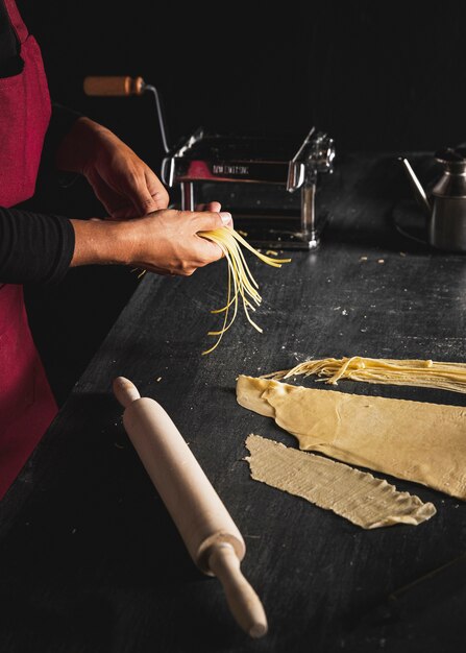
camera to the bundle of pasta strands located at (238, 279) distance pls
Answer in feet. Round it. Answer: about 6 ft
